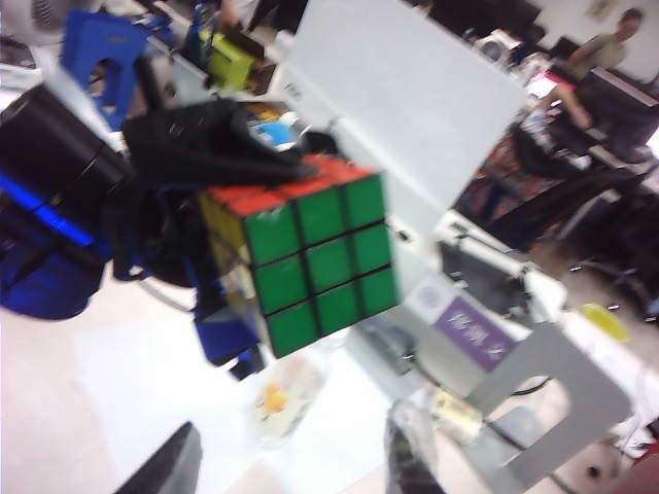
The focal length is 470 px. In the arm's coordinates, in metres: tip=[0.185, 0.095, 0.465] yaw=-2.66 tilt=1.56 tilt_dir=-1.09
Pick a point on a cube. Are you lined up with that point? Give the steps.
Cube: pixel (303, 252)
Spot straight below the gripper: below the image
Offset right in the image: about -0.001 m
Offset up in the image: about 0.075 m
Image right, in the arm's axes = (cos(yaw), sin(yaw)) = (cos(-2.66), sin(-2.66)) = (-0.886, -0.463)
Image up, in the arm's axes = (-sin(yaw), cos(yaw)) = (0.463, -0.886)
Move = offset right * image right + offset up * image up = -0.001 * (-0.886, -0.463) + 0.075 * (0.463, -0.886) = (0.036, -0.066) m
New position = tip + move = (0.185, 0.095) + (0.036, -0.066) = (0.221, 0.029) m
Distance to move = sqrt(0.036^2 + (-0.066)^2) = 0.075 m
Lined up (within 0.02 m)? 0.075 >= 0.02, so no
